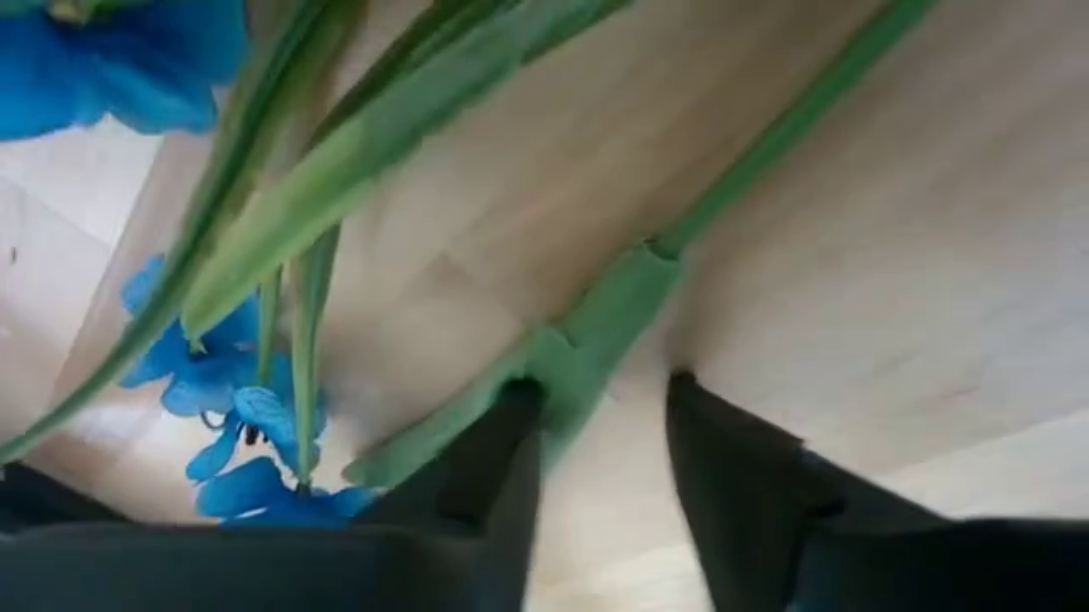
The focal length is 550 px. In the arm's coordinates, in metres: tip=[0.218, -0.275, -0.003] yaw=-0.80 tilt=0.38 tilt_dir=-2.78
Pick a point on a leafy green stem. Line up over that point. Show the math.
Leafy green stem: pixel (586, 332)
Going straight down, the gripper lands at: (600, 406)
Offset right in the image ≈ -0.004 m
Offset up in the image ≈ 0.020 m
Image right, in the arm's axes = (cos(yaw), sin(yaw)) = (cos(-0.80), sin(-0.80)) = (0.697, -0.717)
Image up, in the arm's axes = (-sin(yaw), cos(yaw)) = (0.717, 0.697)
Move = offset right · image right + offset up · image up = -0.004 · (0.697, -0.717) + 0.020 · (0.717, 0.697) = (0.012, 0.017) m
Target = tip + move = (0.218, -0.275) + (0.012, 0.017) = (0.230, -0.258) m
Distance to move = √(0.012² + 0.017²) = 0.021 m
Lined up before moving (within 0.02 m)? 0.021 ≥ 0.02, so no
